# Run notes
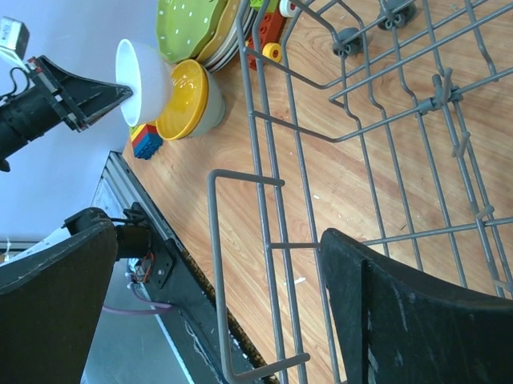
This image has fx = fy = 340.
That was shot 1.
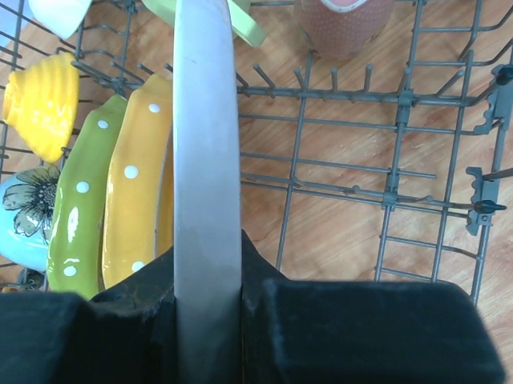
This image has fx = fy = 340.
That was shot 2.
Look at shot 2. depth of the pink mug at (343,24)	24 centimetres.
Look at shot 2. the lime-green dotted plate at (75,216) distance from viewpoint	20 centimetres.
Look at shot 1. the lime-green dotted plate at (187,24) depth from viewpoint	54 centimetres.
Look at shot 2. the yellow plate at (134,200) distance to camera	18 centimetres.
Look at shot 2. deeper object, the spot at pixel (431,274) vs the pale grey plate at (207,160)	The spot at pixel (431,274).
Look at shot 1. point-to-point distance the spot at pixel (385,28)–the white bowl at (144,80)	27 centimetres.
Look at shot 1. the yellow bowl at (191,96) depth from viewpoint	52 centimetres.
